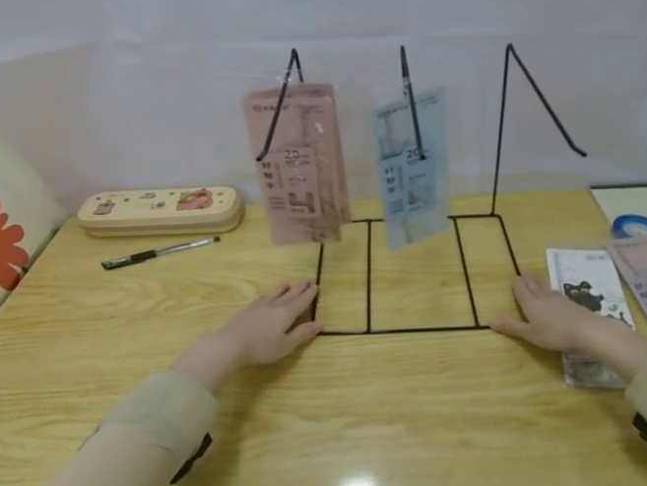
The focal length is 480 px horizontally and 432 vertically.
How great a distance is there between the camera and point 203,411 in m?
0.399

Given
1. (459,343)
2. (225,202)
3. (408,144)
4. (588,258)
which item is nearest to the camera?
(408,144)

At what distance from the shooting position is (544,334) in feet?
1.504

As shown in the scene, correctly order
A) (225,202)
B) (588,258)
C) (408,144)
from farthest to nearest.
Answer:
1. (225,202)
2. (588,258)
3. (408,144)

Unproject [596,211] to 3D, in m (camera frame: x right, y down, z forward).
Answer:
(0.394, -0.049, 0.641)

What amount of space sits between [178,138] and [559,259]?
557 mm

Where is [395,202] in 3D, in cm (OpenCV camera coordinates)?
(8.1, -5.0, 52.4)

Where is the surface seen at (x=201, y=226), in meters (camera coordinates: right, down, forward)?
(-0.165, -0.028, 0.696)

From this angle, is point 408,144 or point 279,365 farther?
point 279,365

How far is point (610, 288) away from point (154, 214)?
23.65 inches

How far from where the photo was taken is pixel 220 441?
48.5 centimetres

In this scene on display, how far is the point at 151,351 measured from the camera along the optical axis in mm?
562

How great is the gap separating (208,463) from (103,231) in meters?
0.390

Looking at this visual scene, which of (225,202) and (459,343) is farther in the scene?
(225,202)

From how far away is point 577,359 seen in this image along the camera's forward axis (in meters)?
0.487

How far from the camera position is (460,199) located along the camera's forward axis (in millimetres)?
693

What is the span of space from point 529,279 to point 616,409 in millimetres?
182

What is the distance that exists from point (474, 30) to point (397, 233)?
0.291 m

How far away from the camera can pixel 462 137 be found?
0.652 metres

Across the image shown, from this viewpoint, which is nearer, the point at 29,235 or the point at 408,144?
the point at 408,144

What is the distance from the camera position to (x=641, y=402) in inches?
14.15

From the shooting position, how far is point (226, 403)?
51.3 centimetres

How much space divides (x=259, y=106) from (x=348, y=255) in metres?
0.262
